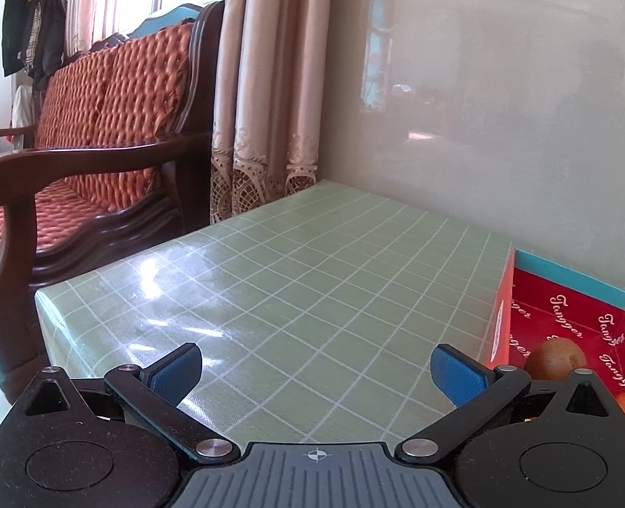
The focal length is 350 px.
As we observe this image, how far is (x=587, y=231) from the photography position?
1.454 ft

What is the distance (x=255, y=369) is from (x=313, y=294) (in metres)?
0.10

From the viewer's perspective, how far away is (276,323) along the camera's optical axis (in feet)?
0.90

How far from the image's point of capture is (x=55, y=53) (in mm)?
1265

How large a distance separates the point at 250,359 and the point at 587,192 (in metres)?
0.55

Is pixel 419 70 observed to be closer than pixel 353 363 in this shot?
No

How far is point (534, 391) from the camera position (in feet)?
0.26

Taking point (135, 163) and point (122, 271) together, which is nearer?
point (122, 271)

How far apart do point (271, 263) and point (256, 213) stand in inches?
5.21

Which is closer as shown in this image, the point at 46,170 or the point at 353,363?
the point at 353,363

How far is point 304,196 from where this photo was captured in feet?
1.81

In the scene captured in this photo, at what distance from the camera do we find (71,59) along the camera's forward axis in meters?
1.24

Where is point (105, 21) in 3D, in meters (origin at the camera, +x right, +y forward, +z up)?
(-1.053, 1.255, 1.183)

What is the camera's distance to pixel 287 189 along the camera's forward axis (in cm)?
68.0

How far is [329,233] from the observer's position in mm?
437

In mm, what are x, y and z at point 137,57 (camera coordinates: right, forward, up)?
(-482, 768, 541)

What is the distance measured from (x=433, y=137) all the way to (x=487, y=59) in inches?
6.79
